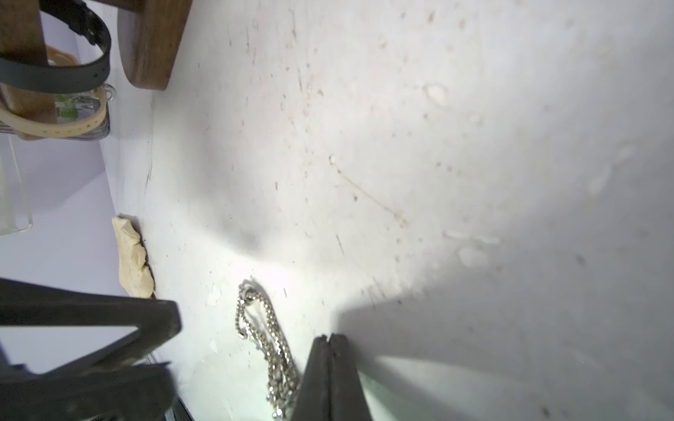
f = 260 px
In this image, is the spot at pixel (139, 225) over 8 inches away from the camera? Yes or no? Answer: yes
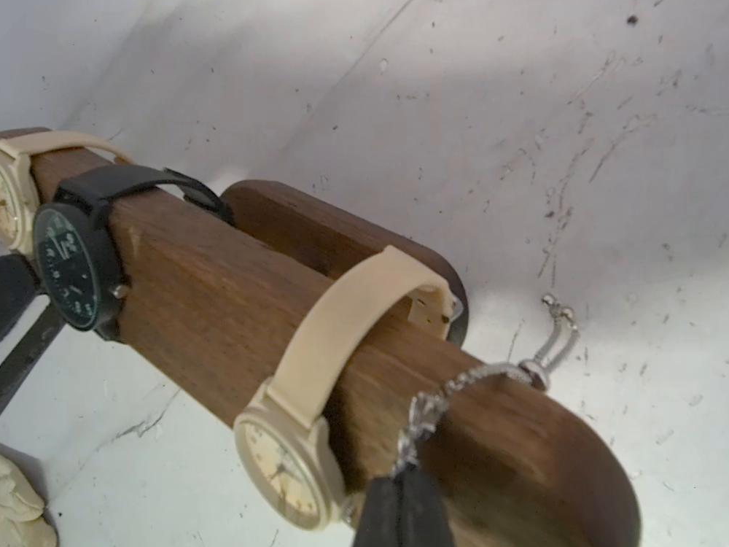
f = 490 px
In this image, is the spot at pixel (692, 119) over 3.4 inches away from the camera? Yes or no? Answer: yes
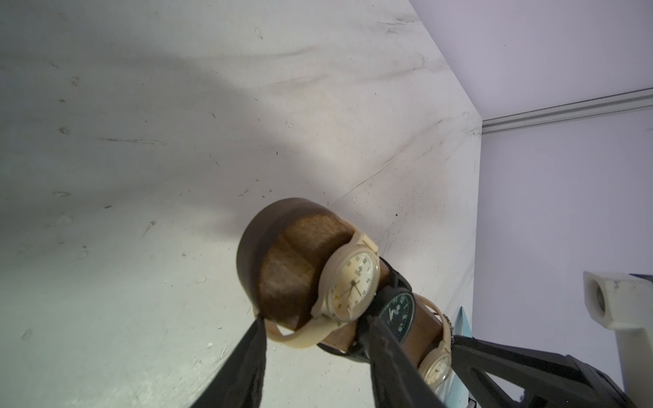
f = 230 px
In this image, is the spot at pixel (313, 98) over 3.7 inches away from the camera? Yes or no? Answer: yes
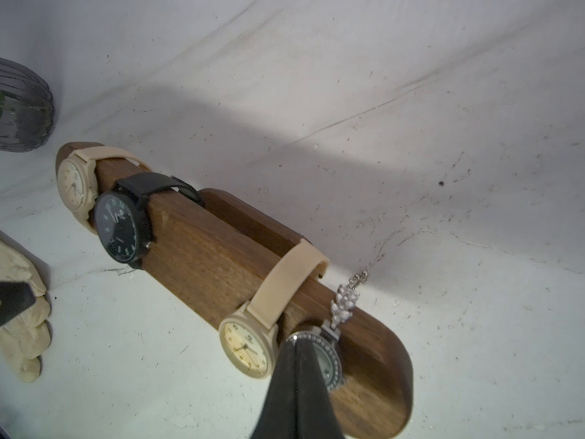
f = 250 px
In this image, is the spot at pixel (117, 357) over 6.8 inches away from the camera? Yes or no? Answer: yes
